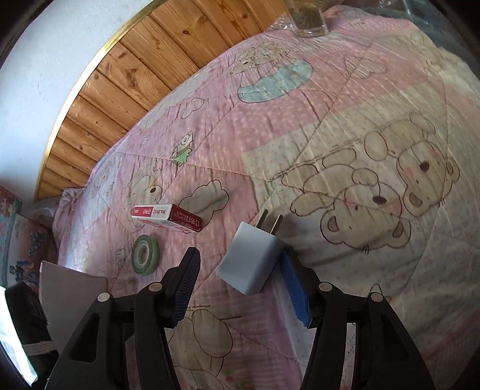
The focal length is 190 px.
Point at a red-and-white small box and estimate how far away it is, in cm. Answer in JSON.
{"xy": [170, 217], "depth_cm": 13.8}
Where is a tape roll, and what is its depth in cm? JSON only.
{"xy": [145, 253], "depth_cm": 18.7}
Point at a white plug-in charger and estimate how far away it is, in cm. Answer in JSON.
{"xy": [245, 267], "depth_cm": 10.9}
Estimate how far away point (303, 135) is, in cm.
14.8
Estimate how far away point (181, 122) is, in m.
0.27
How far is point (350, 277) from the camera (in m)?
0.09
